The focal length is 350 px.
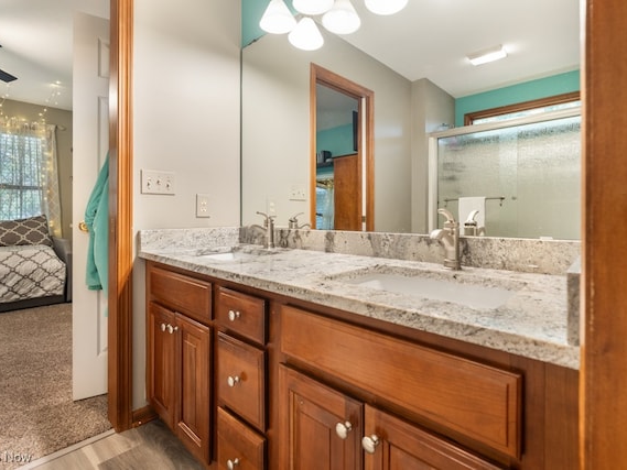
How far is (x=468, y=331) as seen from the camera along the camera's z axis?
54 centimetres

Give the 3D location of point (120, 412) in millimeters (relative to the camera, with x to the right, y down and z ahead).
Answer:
(-869, 801, 1610)

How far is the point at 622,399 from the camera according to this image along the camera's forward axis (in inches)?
13.1

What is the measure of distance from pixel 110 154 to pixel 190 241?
0.52m

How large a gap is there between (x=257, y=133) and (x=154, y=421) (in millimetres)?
1551

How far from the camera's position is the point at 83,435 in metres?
1.59

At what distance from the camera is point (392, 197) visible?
1399mm

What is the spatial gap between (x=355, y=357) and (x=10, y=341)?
314 centimetres

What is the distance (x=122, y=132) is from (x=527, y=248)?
1628 millimetres

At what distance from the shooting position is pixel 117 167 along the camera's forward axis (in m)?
1.55

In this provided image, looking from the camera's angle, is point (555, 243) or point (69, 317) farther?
point (69, 317)

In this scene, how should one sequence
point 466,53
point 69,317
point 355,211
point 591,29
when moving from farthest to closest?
point 69,317 → point 355,211 → point 466,53 → point 591,29

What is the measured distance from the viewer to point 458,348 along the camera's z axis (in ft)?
1.89

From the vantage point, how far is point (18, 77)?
3929 mm

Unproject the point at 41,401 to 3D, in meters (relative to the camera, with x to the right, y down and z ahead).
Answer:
(-1.42, 0.87, 1.87)

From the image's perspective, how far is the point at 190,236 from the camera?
178cm

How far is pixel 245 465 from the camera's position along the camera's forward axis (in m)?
1.04

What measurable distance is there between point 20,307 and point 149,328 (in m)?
2.91

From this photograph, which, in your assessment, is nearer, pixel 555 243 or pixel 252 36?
pixel 555 243

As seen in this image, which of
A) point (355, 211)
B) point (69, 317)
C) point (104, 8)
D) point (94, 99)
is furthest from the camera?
point (69, 317)

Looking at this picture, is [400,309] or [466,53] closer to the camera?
[400,309]

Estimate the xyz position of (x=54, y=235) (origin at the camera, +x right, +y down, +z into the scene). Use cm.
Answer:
(-348, 0, 482)

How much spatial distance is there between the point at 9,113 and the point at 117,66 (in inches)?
175
